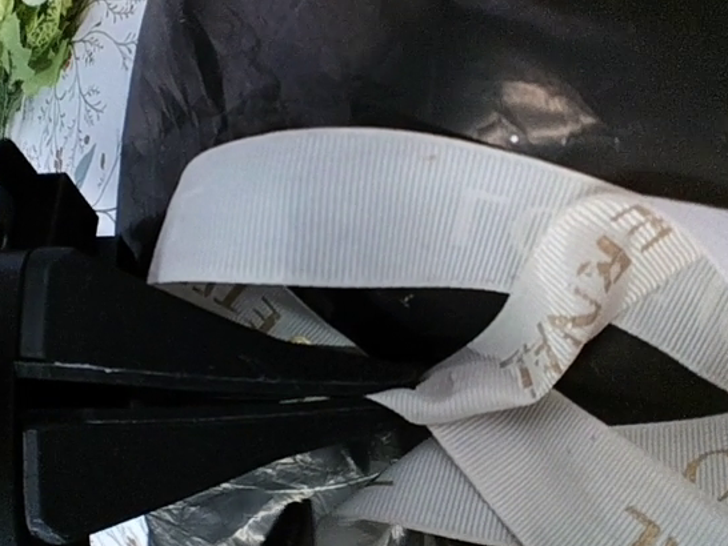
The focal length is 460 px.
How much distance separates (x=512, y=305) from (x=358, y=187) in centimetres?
3.3

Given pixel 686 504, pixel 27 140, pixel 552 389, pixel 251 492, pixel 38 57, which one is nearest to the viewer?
pixel 686 504

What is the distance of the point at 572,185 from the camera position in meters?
0.06

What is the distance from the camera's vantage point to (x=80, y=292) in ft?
0.20

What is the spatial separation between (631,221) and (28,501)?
0.10 m

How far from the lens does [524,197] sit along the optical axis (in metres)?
0.07

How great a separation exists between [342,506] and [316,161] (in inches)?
2.68

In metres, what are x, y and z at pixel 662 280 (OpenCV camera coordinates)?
(0.048, 0.001, 0.062)

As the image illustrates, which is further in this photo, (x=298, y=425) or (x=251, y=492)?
(x=251, y=492)

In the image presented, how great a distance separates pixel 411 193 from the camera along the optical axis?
6.9 centimetres

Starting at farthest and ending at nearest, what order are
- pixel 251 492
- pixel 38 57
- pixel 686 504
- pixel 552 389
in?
pixel 38 57 → pixel 251 492 → pixel 552 389 → pixel 686 504

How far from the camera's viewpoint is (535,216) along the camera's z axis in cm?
6.7

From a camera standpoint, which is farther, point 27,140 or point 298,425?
point 27,140

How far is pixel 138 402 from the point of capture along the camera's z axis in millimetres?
68

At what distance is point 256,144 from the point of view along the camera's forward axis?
71mm

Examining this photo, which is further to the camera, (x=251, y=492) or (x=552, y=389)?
(x=251, y=492)

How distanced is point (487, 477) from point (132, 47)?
23.3cm

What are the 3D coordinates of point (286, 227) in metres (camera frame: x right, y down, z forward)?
(-0.012, -0.007, 0.069)

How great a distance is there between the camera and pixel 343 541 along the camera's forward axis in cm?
9.0

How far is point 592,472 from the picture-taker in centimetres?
6.1

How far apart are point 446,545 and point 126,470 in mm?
55

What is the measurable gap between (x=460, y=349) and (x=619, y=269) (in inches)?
1.48

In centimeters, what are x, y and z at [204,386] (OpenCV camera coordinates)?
(-2.6, 1.9, 7.0)
